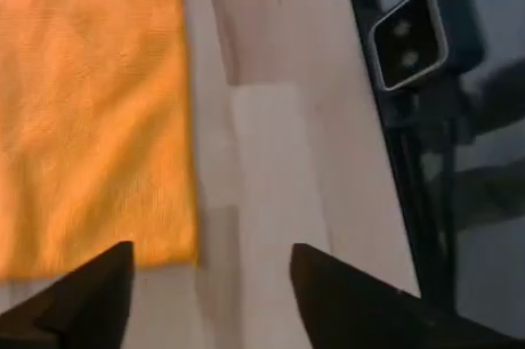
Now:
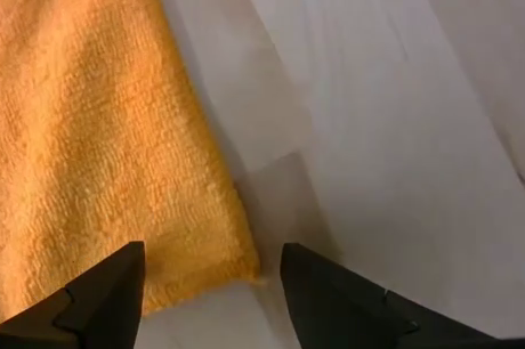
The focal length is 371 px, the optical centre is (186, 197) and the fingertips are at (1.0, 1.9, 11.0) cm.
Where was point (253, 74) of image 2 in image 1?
[224, 162]
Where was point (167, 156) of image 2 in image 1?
[170, 187]
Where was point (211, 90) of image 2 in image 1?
[202, 160]
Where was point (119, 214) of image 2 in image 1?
[134, 208]
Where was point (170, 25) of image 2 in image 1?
[191, 124]
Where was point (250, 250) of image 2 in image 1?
[198, 249]
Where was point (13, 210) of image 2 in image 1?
[72, 185]
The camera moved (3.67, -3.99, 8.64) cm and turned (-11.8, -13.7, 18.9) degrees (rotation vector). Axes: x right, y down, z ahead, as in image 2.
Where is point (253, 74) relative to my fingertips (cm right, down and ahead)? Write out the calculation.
Match in image 1: (224, 162)
Lens distortion: small
Corrected for the turn = (224, 162) rotated by (11.8, 13.7, -18.9) degrees = (292, 52)
Disparity in x = 292 - 253 = 39 px
Pixels from centre = 292 - 186 = 106 px
Depth = (focal length * move right - pixels from centre * move ahead) / disparity = (371 * 3.67 - 106 * 8.64) / 39 = (1361.57 - 915.84) / 39 = 445.73 / 39 = 11.4 cm
Right of the camera = (x - centre x) * depth / focal length = (253 - 186) * 11.4 / 371 = 2.1 cm
Down from the camera = (y - centre y) * depth / focal length = (74 - 197) * 11.4 / 371 = -3.8 cm
From the fingertips = (right, down, depth) - fingertips = (2.1, -3.8, 11.4) - (1.0, 1.9, 11.0) = (1.1, -5.7, 0.4) cm
If I closed now, would that point be between the fingertips? no
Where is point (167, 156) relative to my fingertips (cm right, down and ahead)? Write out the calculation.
Match in image 1: (170, 187)
Lens distortion: small
Corrected for the turn = (170, 187) rotated by (11.8, 13.7, -18.9) degrees = (244, 100)
Disparity in x = 244 - 167 = 77 px
Pixels from centre = 244 - 186 = 58 px
Depth = (focal length * move right - pixels from centre * move ahead) / disparity = (371 * 3.67 - 58 * 8.64) / 77 = (1361.57 - 501.12) / 77 = 860.45 / 77 = 11.2 cm
Right of the camera = (x - centre x) * depth / focal length = (167 - 186) * 11.2 / 371 = -0.6 cm
Down from the camera = (y - centre y) * depth / focal length = (156 - 197) * 11.2 / 371 = -1.2 cm
From the fingertips = (right, down, depth) - fingertips = (-0.6, -1.2, 11.2) - (1.0, 1.9, 11.0) = (-1.6, -3.1, 0.2) cm
If I closed now, would that point be between the fingertips? no
